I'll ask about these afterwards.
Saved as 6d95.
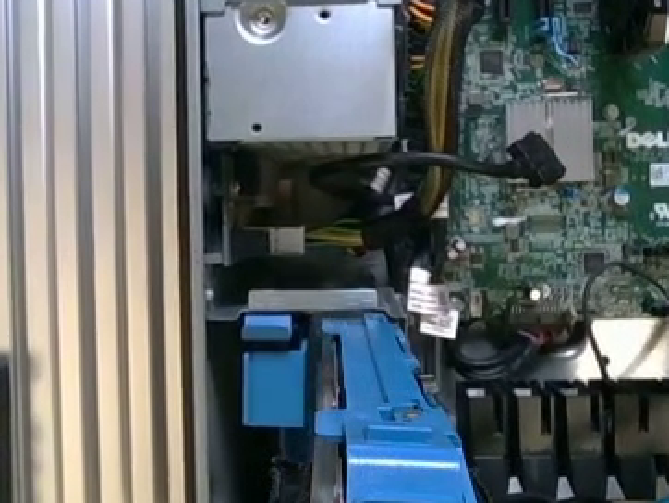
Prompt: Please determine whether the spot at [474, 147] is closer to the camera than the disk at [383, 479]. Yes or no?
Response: No

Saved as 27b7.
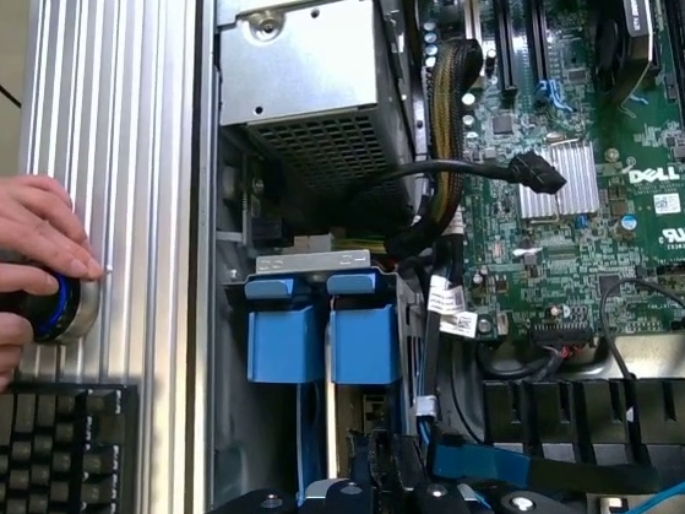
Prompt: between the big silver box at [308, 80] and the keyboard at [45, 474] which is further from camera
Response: The keyboard

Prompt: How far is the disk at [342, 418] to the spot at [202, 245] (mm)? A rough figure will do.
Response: Approx. 81 mm

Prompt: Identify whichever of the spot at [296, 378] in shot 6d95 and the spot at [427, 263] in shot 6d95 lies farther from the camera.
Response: The spot at [427, 263] in shot 6d95

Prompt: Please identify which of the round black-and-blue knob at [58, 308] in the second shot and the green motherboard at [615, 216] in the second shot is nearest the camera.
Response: The green motherboard

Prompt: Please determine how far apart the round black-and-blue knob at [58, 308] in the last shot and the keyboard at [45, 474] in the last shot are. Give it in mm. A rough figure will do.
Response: Approx. 117 mm

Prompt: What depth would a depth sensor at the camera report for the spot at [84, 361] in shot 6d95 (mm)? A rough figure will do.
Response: Approx. 418 mm

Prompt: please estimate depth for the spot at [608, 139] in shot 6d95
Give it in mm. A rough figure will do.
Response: Approx. 382 mm

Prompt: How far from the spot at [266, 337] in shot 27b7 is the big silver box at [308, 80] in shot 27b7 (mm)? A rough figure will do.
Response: Approx. 98 mm

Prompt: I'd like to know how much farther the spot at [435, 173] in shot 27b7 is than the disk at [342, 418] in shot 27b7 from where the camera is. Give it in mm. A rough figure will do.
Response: Approx. 66 mm

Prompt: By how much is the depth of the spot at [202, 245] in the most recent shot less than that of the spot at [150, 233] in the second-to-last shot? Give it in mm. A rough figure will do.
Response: 235 mm

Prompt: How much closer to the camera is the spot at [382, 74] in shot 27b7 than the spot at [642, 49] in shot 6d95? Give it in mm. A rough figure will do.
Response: 128 mm

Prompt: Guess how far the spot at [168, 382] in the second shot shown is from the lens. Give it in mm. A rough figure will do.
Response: Approx. 360 mm

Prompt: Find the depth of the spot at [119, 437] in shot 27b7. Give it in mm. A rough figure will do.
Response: Approx. 339 mm

